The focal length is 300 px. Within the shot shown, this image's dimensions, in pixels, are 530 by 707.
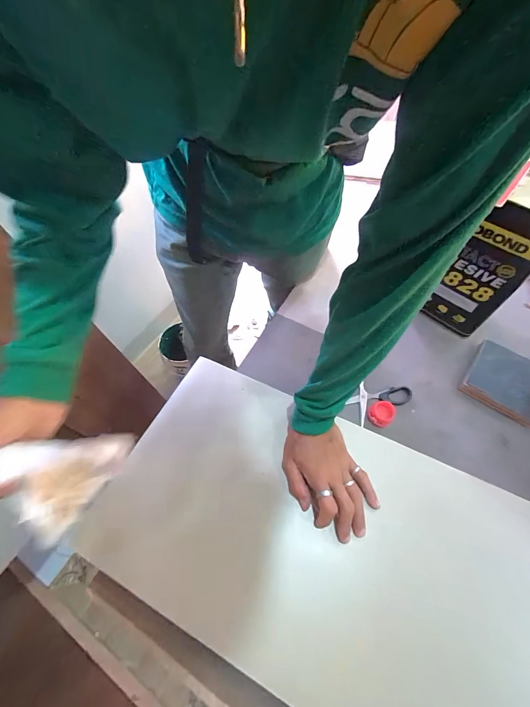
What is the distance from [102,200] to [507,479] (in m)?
0.64

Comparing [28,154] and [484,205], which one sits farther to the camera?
[28,154]

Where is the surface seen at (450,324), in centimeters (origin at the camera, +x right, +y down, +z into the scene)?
(33.6, -5.2, 55.2)

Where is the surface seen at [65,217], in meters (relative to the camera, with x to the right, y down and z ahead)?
(-0.206, -0.140, 0.314)

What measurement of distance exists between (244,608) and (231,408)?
247mm

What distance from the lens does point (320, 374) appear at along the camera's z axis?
0.37 meters

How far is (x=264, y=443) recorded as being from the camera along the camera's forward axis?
452 mm

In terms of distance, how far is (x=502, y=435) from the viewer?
18.64 inches

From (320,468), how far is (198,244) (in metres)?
0.38

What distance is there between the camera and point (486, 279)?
45.6cm

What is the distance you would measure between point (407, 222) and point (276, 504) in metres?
0.36

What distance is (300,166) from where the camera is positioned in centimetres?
40.5

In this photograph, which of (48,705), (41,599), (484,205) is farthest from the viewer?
(41,599)

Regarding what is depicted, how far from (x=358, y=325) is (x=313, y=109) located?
0.18 meters

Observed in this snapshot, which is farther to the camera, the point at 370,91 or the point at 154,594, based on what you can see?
the point at 154,594

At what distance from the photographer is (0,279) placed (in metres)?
0.53

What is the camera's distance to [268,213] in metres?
0.46

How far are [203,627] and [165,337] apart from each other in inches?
33.13

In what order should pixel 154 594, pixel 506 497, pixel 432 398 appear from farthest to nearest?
pixel 432 398 > pixel 506 497 > pixel 154 594

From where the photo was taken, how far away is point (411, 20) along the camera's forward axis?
155 millimetres

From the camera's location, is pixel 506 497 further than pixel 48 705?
No

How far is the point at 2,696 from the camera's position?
701 mm

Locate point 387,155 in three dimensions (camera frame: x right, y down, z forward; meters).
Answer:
(0.249, -0.402, 0.618)
